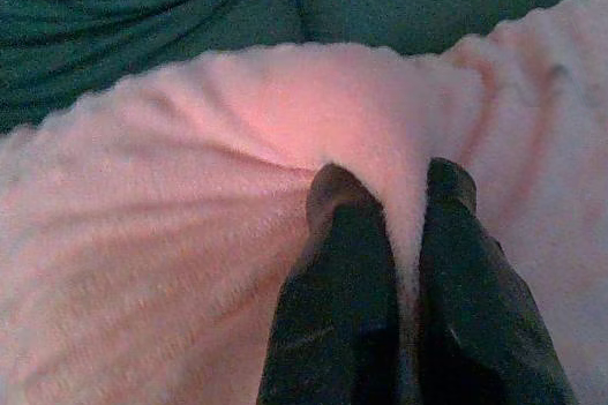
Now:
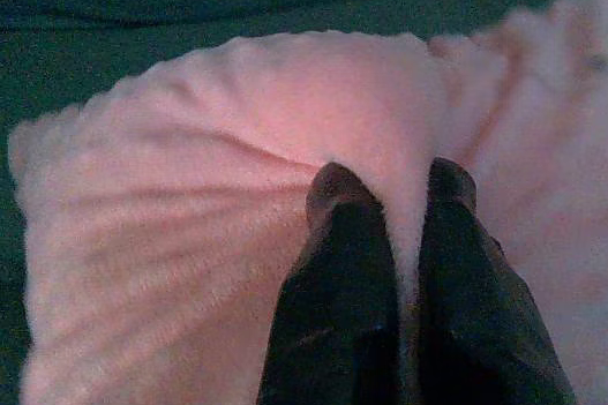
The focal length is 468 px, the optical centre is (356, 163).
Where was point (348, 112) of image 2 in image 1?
moved
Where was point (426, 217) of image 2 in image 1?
on the gripper
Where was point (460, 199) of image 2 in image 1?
on the gripper
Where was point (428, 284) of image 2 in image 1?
on the gripper
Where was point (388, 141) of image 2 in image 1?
moved
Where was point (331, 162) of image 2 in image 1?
moved
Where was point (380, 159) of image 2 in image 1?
moved
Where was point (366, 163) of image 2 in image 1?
moved
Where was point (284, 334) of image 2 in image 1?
on the gripper
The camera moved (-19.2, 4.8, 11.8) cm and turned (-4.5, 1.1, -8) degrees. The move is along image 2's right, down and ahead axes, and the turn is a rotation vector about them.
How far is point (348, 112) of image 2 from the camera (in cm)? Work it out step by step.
In image 1: it moved, so can't triangulate
Estimated depth ≈ 9.2 cm
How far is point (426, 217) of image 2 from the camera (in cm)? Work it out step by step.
In image 1: it moves with the camera, so can't triangulate
Estimated depth ≈ 7.1 cm
